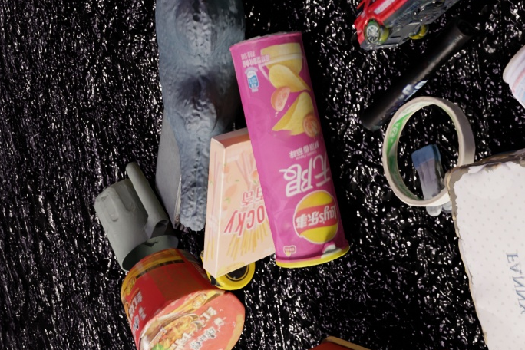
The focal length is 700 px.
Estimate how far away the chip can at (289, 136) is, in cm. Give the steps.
Opposite edges: (265, 36), (314, 265)
True size parallel to the image plane ≈ 21.9 cm
Apparent size = √((314 − 265)² + (265 − 36)²) = 234 px
Depth = focal length × true size ÷ apparent size = 700 × 21.9 ÷ 234 = 65.5 cm
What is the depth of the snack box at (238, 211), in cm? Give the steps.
Opposite edges: (213, 137), (242, 267)
True size parallel to the image plane ≈ 13.7 cm
Apparent size = √((242 − 213)² + (267 − 137)²) = 133 px
Depth = focal length × true size ÷ apparent size = 700 × 13.7 ÷ 133 = 72.1 cm
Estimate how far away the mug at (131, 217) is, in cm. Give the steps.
Opposite edges: (128, 163), (169, 248)
True size parallel to the image plane ≈ 12.8 cm
Apparent size = √((169 − 128)² + (248 − 163)²) = 94 px
Depth = focal length × true size ÷ apparent size = 700 × 12.8 ÷ 94 = 95.3 cm
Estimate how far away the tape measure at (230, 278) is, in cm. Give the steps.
Opposite edges: (211, 283), (255, 270)
True size parallel to the image plane ≈ 5.2 cm
Apparent size = √((255 − 211)² + (283 − 270)²) = 46 px
Depth = focal length × true size ÷ apparent size = 700 × 5.2 ÷ 46 = 79.1 cm
